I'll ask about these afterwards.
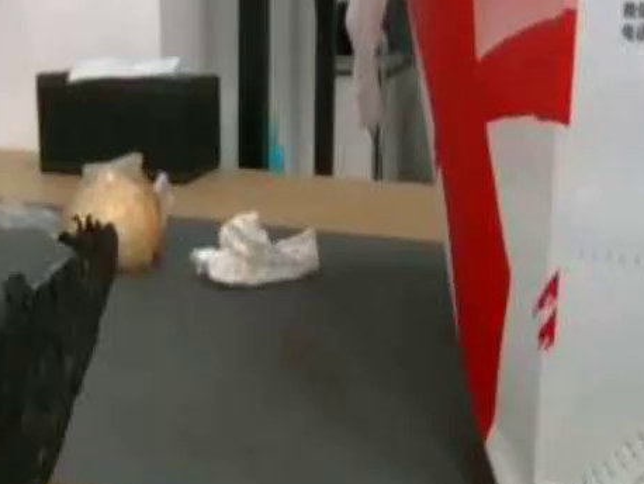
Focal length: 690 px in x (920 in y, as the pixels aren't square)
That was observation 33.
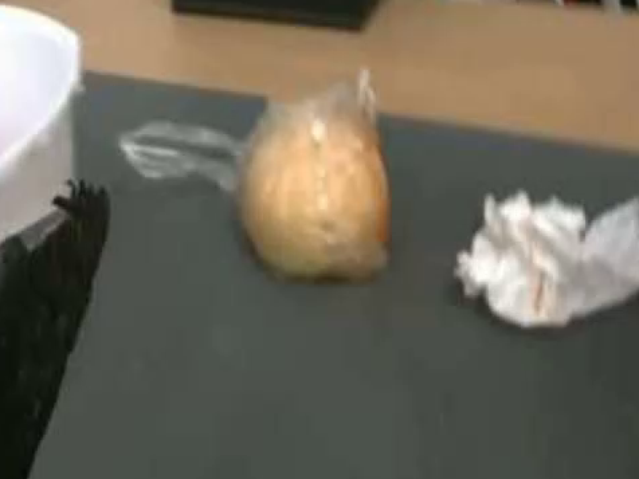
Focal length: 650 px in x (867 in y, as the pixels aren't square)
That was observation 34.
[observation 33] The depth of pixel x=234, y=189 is 85.4 centimeters.
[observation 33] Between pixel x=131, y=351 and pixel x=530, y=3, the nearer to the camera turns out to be pixel x=530, y=3.
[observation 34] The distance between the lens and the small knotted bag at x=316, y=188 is 32.4 centimeters.
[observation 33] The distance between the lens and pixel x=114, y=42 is 100.6 centimeters.
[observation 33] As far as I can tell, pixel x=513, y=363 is 27.2 centimeters from the camera.
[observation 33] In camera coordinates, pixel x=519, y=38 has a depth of 26.2 centimeters.
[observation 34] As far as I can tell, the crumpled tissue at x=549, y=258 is 30.0 centimeters from the camera.
